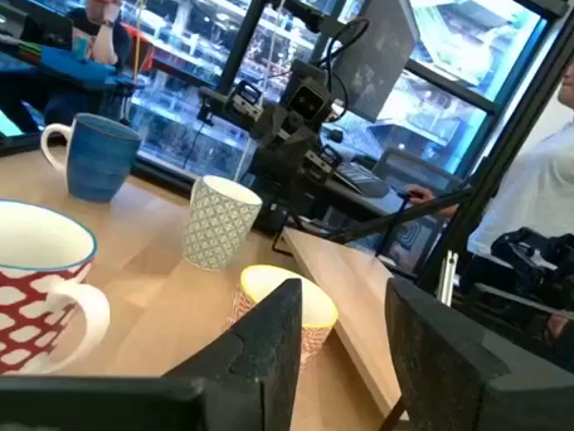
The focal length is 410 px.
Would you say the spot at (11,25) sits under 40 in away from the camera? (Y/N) N
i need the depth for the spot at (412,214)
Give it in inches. 30.0 in
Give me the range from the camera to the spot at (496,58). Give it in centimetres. 257.6 cm
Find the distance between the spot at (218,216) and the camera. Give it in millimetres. 506 mm
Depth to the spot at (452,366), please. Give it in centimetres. 6.5 cm
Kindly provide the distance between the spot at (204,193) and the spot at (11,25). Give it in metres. 1.481 m
